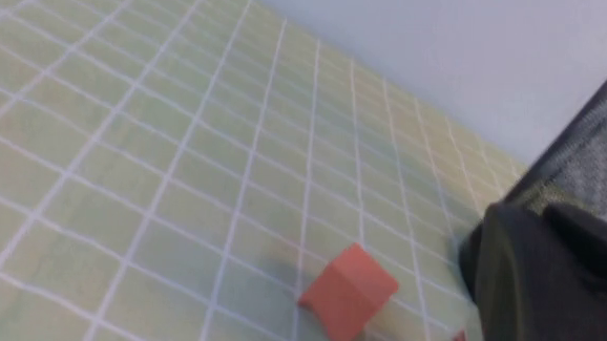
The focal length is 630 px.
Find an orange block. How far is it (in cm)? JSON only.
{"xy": [348, 293], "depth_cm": 34.6}
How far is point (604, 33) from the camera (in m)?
0.764
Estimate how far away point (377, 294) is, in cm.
34.8
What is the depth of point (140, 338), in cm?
28.7
